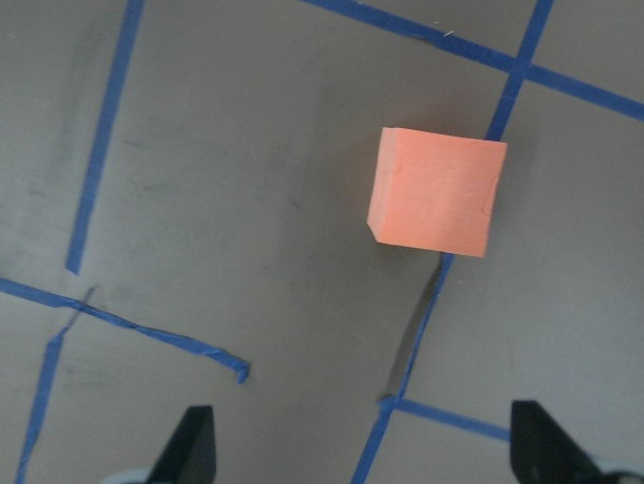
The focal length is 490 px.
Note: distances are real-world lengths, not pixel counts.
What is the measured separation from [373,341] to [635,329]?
182 mm

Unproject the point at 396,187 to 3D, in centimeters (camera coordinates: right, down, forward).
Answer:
(4.0, -2.9, 26.1)

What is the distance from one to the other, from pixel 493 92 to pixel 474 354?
176 mm

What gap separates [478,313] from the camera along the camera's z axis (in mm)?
336

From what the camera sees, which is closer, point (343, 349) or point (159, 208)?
point (159, 208)

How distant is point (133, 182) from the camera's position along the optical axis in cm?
31.6

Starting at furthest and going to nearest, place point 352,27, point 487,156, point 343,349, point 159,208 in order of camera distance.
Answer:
point 343,349, point 159,208, point 352,27, point 487,156

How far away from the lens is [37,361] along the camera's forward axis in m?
0.34

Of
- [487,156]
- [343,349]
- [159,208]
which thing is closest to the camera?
[487,156]

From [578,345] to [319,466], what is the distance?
0.20m

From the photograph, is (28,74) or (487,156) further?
(28,74)

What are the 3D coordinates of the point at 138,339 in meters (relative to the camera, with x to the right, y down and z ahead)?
(-0.128, 0.068, 0.340)

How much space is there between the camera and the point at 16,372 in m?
0.34

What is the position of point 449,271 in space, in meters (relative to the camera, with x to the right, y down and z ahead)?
(0.086, 0.020, 0.330)

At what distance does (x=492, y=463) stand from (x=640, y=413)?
4.43 inches

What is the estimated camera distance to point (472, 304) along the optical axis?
1.098 feet

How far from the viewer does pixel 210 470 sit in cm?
14.2

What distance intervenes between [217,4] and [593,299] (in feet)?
1.02

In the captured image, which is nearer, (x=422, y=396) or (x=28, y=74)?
(x=28, y=74)

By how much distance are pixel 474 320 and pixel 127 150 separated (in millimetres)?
258

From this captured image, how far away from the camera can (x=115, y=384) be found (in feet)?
1.14

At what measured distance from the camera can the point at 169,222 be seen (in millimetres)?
322

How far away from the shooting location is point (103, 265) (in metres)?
0.33
